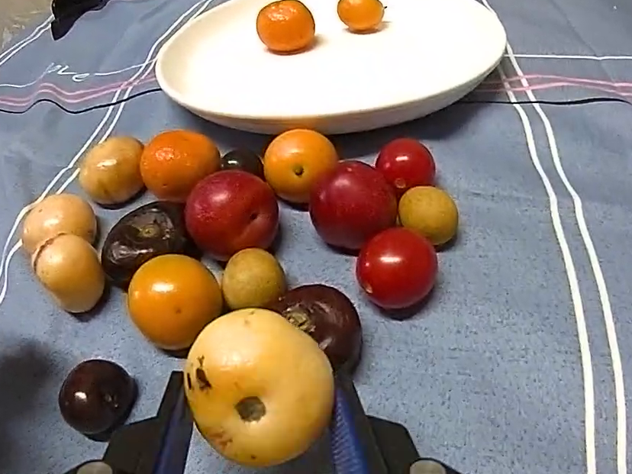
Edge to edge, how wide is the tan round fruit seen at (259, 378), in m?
about 0.037 m
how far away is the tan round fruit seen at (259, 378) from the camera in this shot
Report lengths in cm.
about 10.2 cm
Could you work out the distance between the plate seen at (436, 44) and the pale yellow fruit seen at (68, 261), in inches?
about 11.7 in
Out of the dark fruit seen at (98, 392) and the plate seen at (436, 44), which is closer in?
the dark fruit
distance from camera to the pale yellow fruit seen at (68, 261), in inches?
about 7.9 in
